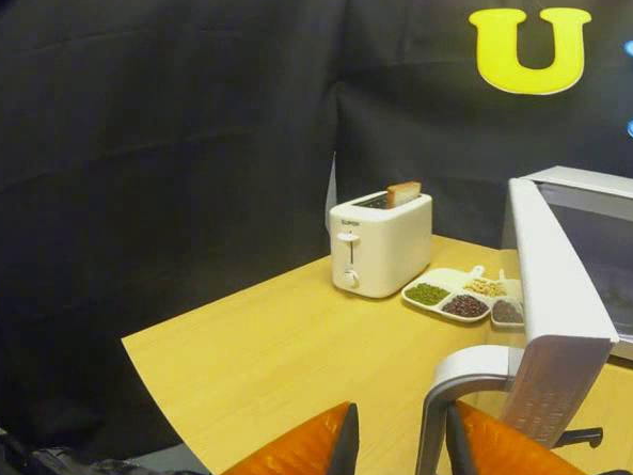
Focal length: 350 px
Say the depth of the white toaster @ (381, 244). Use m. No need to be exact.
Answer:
Around 0.55 metres.
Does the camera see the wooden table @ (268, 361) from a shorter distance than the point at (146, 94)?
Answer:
Yes.
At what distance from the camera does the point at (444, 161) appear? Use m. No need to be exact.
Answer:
Around 0.89 metres.
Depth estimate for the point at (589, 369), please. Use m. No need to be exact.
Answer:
Around 0.08 metres.
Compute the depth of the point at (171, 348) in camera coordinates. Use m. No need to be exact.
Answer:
Around 0.49 metres.
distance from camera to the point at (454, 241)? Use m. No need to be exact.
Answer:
Around 0.83 metres.
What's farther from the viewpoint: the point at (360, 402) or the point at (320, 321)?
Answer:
The point at (320, 321).
